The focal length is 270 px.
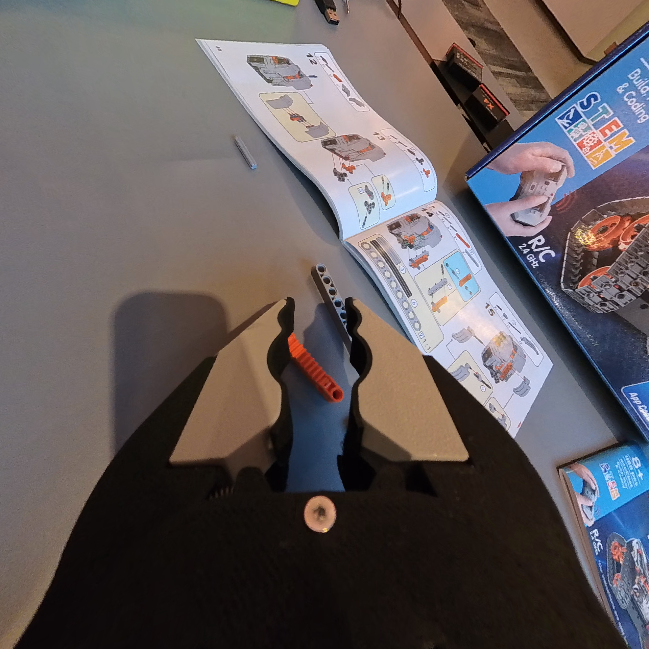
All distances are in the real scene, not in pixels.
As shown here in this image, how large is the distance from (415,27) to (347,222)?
1.303ft

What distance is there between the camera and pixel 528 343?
9.39 inches

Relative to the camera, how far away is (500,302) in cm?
24.2

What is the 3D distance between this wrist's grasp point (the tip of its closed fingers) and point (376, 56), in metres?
0.324

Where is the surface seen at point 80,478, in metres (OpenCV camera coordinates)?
(-0.090, 0.057, 0.101)

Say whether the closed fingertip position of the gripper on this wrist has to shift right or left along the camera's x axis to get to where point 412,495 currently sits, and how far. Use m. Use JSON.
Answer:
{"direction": "right", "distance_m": 0.019}

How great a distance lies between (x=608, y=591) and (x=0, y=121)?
1.453 feet

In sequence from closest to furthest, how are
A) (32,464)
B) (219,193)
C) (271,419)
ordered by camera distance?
(271,419), (32,464), (219,193)

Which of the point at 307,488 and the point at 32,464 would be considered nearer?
the point at 32,464

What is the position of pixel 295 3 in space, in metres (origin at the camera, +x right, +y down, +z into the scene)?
(-0.027, -0.306, 0.259)

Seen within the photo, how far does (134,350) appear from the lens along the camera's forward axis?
121 millimetres

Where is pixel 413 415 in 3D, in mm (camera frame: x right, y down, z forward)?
(24, 25, 73)

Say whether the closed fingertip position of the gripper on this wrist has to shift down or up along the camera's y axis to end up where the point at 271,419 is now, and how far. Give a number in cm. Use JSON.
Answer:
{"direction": "down", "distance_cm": 3.8}

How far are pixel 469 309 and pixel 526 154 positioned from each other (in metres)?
0.133

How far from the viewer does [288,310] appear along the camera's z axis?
0.123 metres

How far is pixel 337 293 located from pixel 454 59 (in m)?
0.420

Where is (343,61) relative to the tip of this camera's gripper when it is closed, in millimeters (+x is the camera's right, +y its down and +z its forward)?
(20, -246, 115)

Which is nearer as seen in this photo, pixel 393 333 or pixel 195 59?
pixel 393 333

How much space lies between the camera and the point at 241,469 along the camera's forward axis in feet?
0.198

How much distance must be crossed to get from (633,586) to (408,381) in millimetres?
277

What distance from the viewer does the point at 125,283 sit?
128mm

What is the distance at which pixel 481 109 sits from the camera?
356 mm

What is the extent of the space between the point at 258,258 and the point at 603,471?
12.13 inches

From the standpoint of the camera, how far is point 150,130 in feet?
0.521

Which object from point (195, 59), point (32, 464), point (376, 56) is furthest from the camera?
point (376, 56)

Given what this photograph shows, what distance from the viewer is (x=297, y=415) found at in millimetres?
141

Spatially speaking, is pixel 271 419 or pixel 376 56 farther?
pixel 376 56
